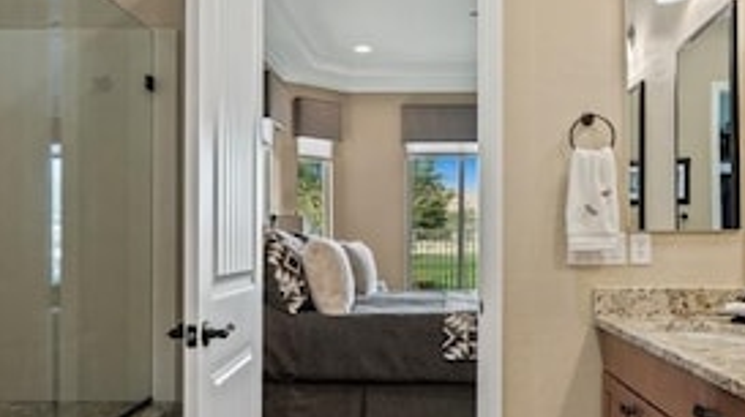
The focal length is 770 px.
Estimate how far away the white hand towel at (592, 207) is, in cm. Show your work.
Edge pixels: (591, 148), (593, 253)
True size ≈ 35.4 cm
Apparent size = √((593 − 591)² + (253 − 148)²) = 105 px
Distance from the camera = focal length × true size ÷ apparent size = 770 × 35.4 ÷ 105 = 259.6 cm
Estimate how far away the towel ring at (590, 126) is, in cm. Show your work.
Edge pixels: (567, 132), (617, 132)
True size ≈ 17.3 cm
Apparent size = 617 − 567 = 50 px
Distance from the camera = focal length × true size ÷ apparent size = 770 × 17.3 ÷ 50 = 266.4 cm
